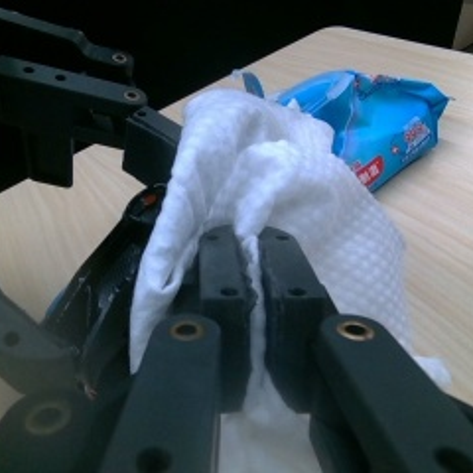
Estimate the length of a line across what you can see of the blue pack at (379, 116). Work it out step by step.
Physical size ≈ 9.7 cm
Endpoints: (329, 71), (421, 154)
Size in the image = √((421 - 329)² + (154 - 71)²) = 124 px
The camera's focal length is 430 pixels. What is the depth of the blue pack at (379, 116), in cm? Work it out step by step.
Distance = focal length × physical size / size in the image = 430 × 9.7 / 124 = 33.6 cm
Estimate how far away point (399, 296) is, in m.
0.130
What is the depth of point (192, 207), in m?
0.098
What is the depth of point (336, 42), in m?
0.543
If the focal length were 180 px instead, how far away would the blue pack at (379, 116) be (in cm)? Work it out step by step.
Distance = focal length × physical size / size in the image = 180 × 9.7 / 124 = 14.1 cm
